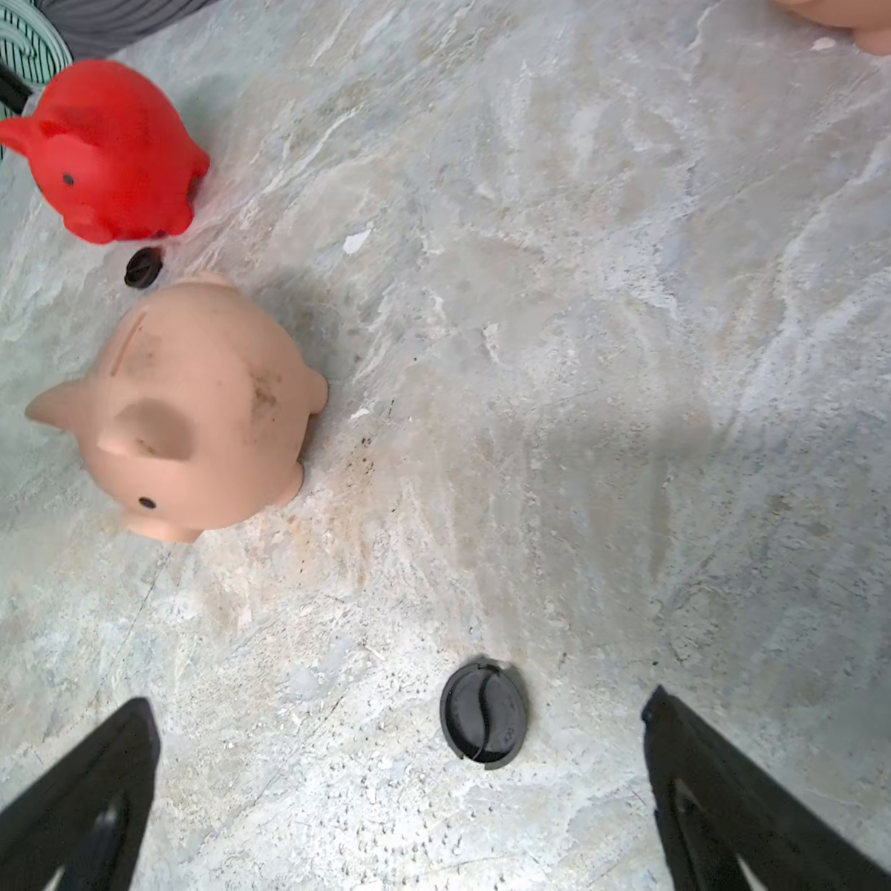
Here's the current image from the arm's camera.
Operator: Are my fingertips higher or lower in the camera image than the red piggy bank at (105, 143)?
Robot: lower
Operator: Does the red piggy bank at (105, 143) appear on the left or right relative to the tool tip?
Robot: left
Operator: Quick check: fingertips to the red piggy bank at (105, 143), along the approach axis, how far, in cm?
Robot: 31.2
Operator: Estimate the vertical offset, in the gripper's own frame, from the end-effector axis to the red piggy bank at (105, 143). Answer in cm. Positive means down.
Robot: -10.4
